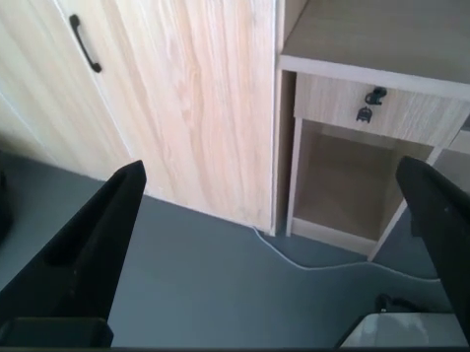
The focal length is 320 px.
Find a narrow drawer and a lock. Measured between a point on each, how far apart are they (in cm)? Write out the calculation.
Narrow drawer: at (415, 117), depth ≈ 58.2 cm
Lock: at (365, 113), depth ≈ 59.3 cm
Gap in the image plane ≈ 8.8 cm
Depth gap = 59.3 − 58.2 = 1.1 cm
Distance = √(gap in the image plane² + depth gap²) = √(8.8² + 1.1²) = 8.9 cm
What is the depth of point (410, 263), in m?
1.06
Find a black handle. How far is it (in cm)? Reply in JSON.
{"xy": [74, 19], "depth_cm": 61.7}
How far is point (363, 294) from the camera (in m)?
1.00
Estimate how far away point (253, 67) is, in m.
0.58
